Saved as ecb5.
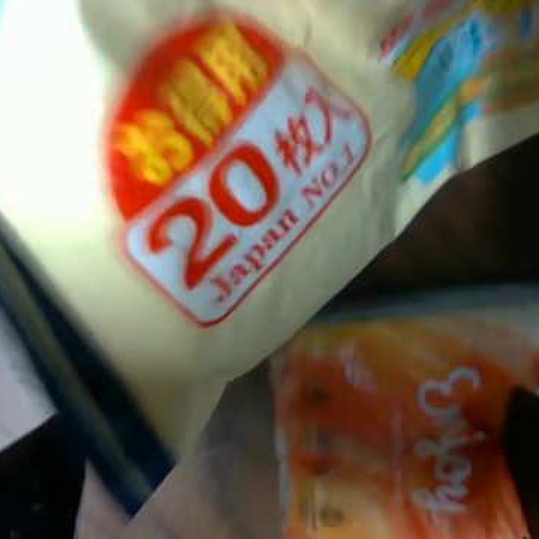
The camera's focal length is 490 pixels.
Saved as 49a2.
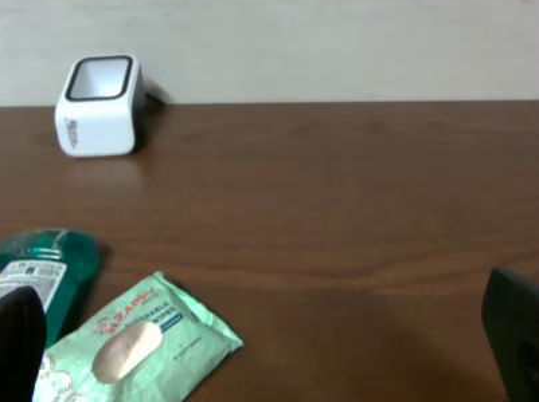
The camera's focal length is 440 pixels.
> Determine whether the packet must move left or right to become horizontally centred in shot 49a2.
Right.
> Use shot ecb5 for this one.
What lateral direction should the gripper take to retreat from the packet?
Left.
